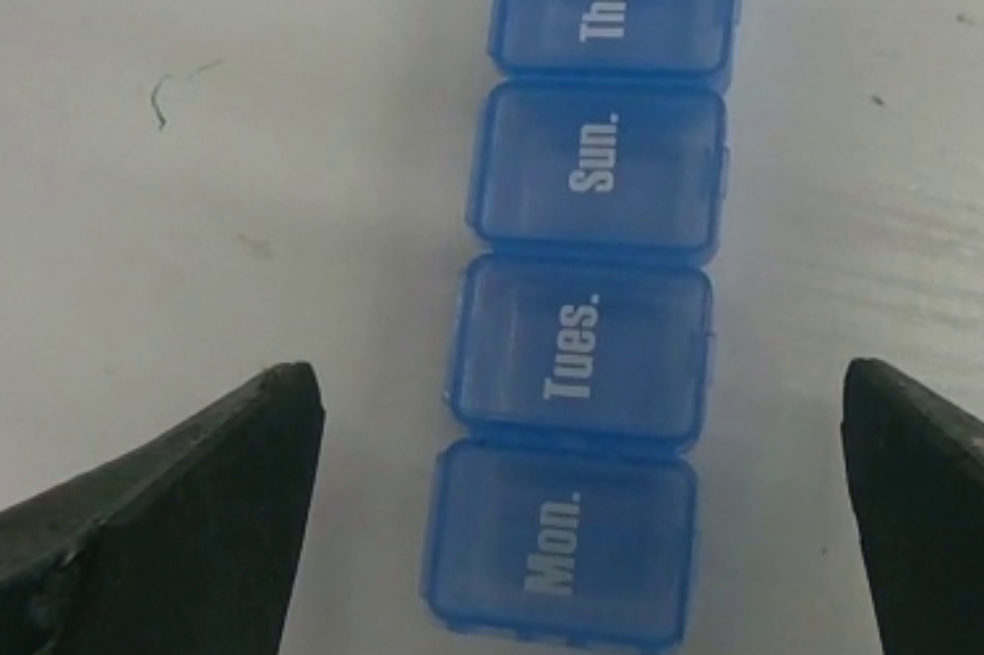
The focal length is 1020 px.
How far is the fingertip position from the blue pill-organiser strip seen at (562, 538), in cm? 2.2
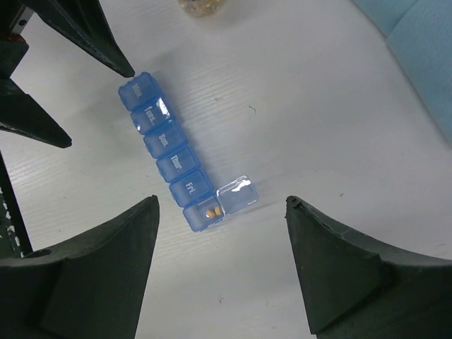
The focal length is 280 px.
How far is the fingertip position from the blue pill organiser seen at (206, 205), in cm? 12.9
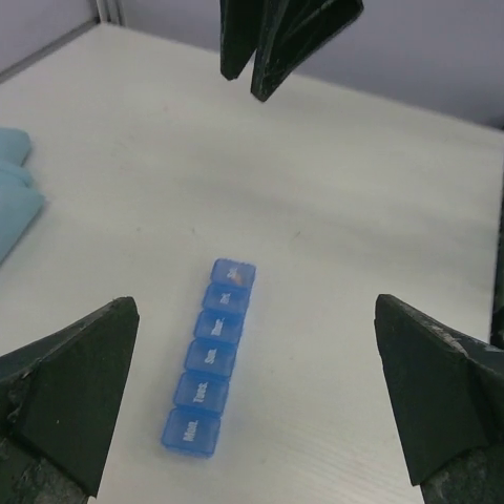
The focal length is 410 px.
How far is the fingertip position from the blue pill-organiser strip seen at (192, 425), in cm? 18.8
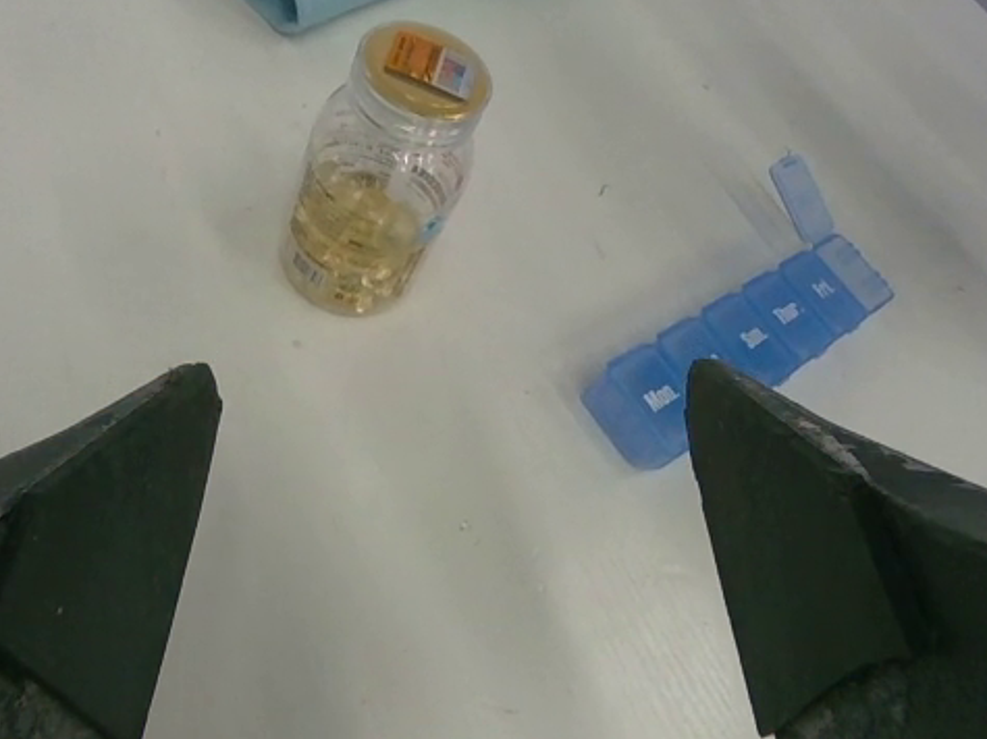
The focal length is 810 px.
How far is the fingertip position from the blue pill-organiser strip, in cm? 21.7
